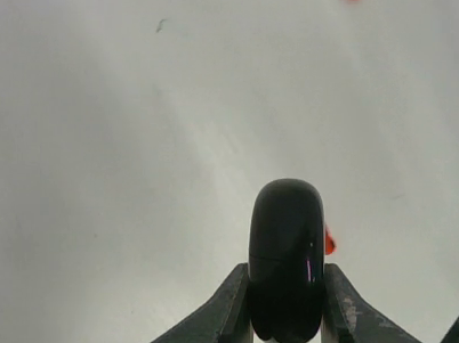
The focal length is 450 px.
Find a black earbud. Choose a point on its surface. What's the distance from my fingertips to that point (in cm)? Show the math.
Where the fingertips would meet: pixel (286, 272), depth ≈ 14.9 cm
Black earbud: pixel (284, 297), depth ≈ 12.0 cm
Forward = object depth − fingertip depth = 12.0 − 14.9 = -2.9 cm
Right of the fingertips ≈ 0.0 cm
Down from the fingertips ≈ 0.3 cm
Straight-line distance = √(forward² + right² + down²) = √((-2.9)² + 0.0² + 0.3²) = 2.9 cm
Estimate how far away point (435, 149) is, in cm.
38.8
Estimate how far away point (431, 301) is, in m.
0.373
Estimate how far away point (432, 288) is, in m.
0.375
